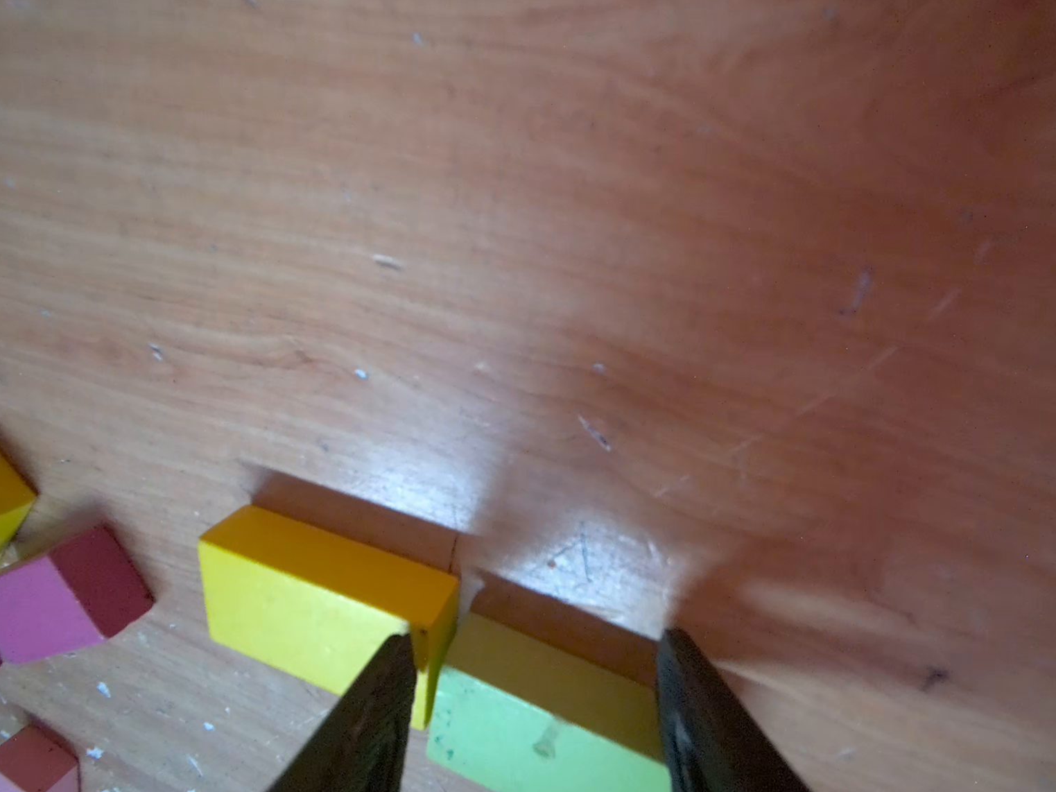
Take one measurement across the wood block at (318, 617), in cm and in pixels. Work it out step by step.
Actual span ≈ 3.3 cm
Edge pixels: (298, 676), (346, 539)
Span in pixels = √((346 − 298)² + (676 − 539)²) = 145 px
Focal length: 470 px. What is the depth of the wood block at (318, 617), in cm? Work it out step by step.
Depth = focal length × actual span ÷ span in pixels = 470 × 3.3 ÷ 145 = 10.7 cm
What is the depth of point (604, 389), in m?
0.09
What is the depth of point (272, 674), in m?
0.14
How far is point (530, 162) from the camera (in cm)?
7.8
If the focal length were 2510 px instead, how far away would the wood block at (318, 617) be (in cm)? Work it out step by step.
Depth = focal length × actual span ÷ span in pixels = 2510 × 3.3 ÷ 145 = 57.1 cm
